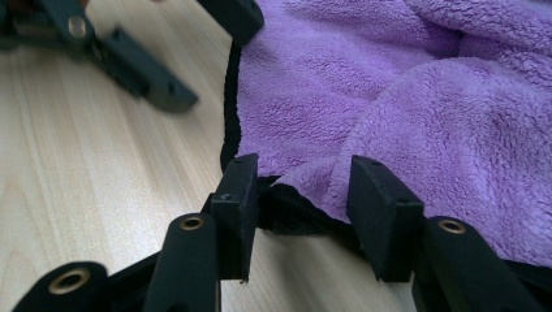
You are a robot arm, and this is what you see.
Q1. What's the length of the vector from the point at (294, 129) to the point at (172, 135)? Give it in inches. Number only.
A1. 2.7

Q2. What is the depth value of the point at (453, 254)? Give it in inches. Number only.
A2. 2.2

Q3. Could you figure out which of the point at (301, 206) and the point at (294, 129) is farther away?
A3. point at (294, 129)

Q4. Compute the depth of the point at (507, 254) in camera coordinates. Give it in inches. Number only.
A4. 3.6

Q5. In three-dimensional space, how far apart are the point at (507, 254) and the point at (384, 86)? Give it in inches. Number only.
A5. 4.2

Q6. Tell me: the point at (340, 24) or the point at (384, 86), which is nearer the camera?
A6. point at (384, 86)

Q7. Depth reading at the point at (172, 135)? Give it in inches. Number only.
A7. 6.2

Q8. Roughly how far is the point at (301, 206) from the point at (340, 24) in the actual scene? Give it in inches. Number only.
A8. 6.2

